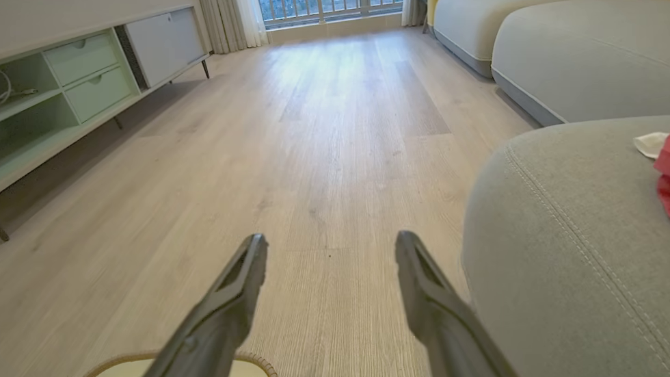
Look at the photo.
Based on this photo, what's the distance between the spot at pixel <89, 58> and the spot at pixel <523, 118>?
A. 1.831 m B. 3.718 m
A
What's the camera depth reading for the spot at pixel <591, 181>?
A. 0.114 m B. 0.342 m C. 0.164 m D. 0.237 m
B
Find the depth of the spot at pixel <186, 120>.
A. 1.853 m B. 3.687 m C. 0.932 m D. 0.468 m
A
